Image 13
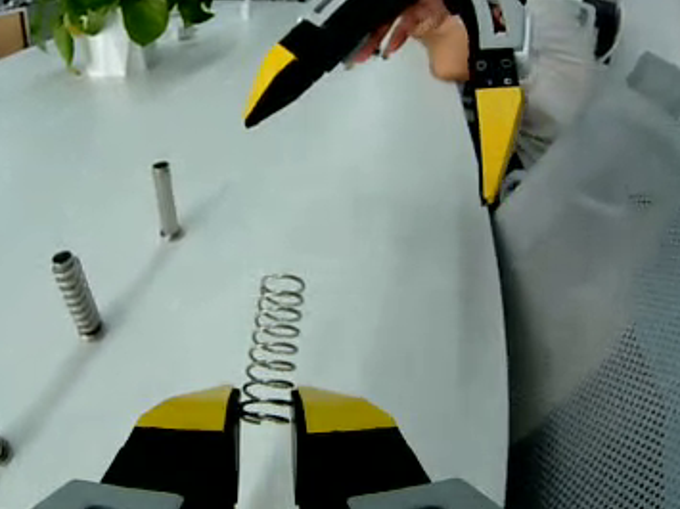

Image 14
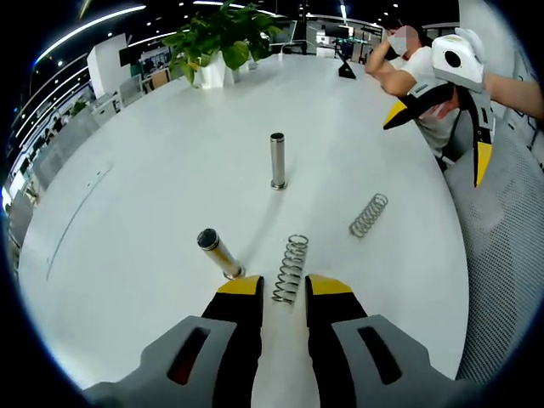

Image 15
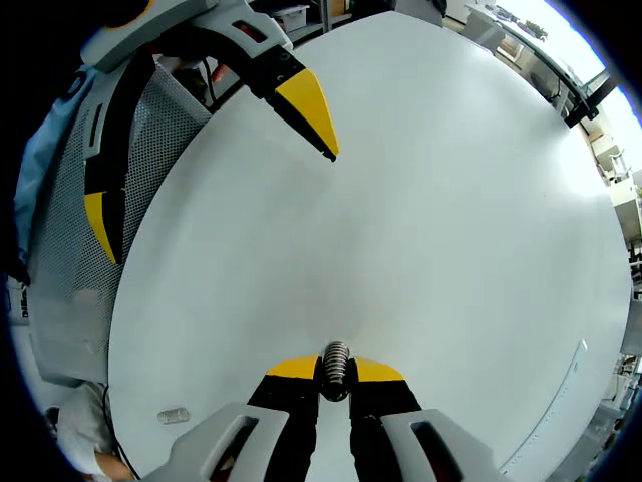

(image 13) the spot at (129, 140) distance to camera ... 385 mm
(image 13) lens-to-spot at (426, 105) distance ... 543 mm
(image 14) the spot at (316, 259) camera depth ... 132 mm
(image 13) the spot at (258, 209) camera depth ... 311 mm
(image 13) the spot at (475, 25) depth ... 163 mm
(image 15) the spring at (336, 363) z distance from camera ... 99 mm
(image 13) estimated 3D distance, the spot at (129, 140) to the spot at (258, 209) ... 198 mm
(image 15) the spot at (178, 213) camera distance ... 156 mm
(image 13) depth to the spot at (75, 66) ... 552 mm
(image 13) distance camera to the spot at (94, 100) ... 478 mm
